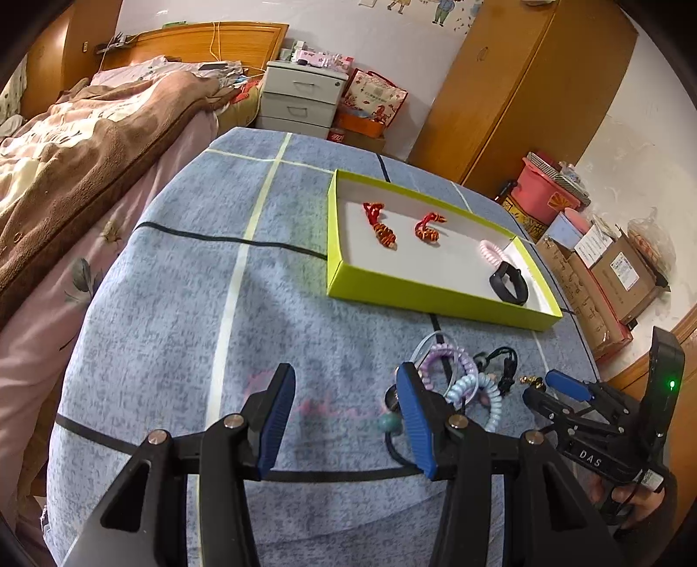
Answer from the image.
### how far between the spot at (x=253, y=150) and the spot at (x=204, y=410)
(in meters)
0.322 m

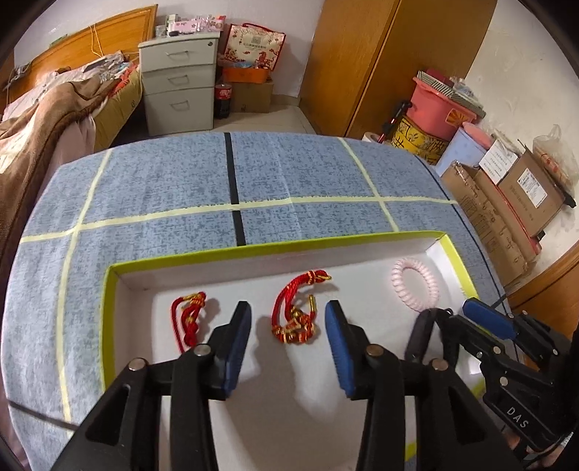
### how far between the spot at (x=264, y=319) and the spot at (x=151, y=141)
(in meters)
0.243 m

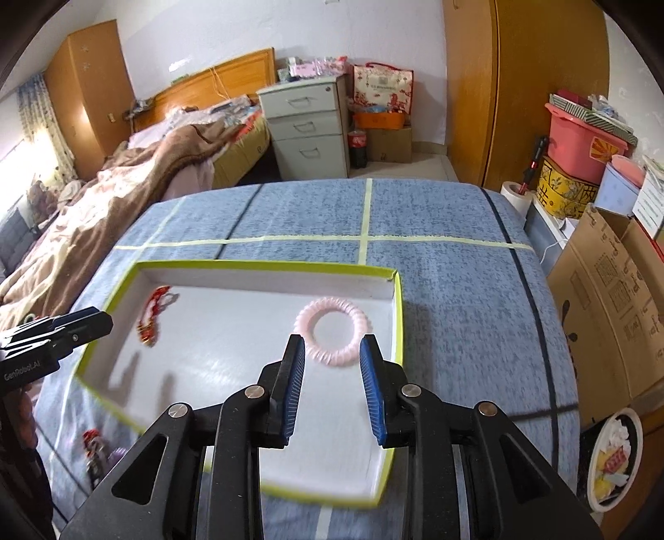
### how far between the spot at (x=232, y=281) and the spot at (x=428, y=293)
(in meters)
0.166 m

